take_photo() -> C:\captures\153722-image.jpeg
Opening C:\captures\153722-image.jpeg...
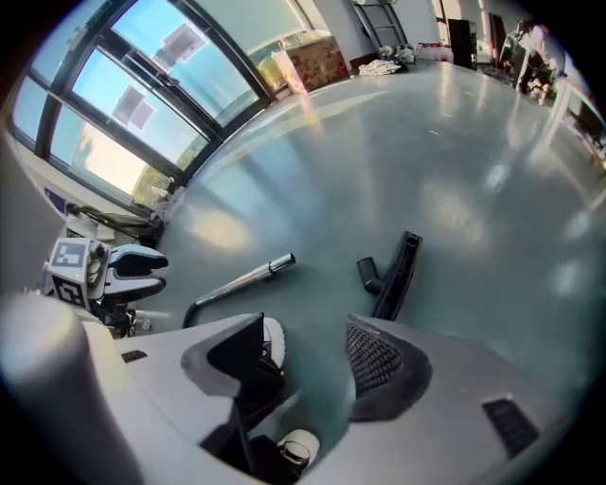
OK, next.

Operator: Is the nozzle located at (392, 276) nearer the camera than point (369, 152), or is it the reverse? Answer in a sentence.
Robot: The nozzle located at (392, 276) is closer.
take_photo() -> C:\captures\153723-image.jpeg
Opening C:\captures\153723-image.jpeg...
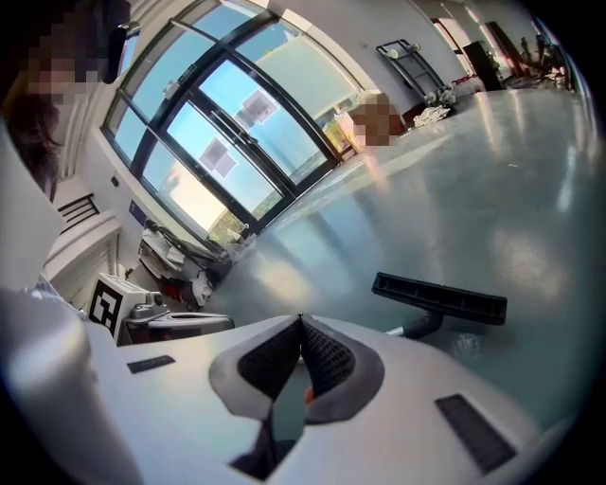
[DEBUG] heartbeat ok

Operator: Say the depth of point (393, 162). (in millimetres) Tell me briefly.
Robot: About 779 mm.
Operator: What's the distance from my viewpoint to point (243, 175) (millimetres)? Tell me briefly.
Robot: Depth: 1802 mm.
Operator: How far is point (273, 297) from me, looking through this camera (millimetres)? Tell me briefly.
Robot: About 678 mm.
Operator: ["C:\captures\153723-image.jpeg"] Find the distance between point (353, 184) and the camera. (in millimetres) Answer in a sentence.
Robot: The depth is 983 mm.
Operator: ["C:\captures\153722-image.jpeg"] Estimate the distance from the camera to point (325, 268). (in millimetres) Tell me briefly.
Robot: Depth: 363 mm.
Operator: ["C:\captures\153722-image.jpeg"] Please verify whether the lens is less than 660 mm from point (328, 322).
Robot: yep
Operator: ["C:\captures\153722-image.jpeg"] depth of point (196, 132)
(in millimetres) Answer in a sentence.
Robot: The camera is 1223 mm from point (196, 132).
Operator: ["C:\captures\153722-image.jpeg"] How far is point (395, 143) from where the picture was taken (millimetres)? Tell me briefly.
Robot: Estimated at 396 mm.
